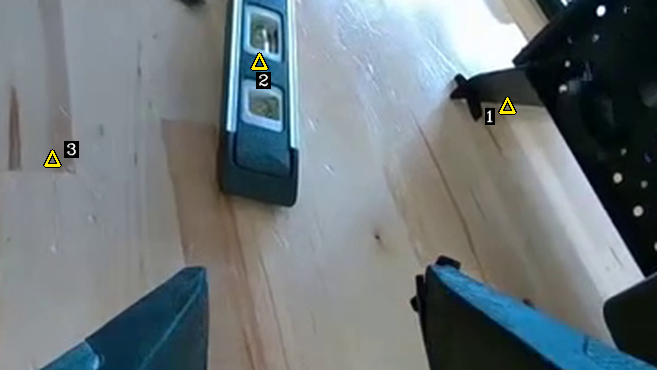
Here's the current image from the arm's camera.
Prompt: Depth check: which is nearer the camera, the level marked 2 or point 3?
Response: Point 3

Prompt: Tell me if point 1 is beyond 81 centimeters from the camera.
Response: Nope

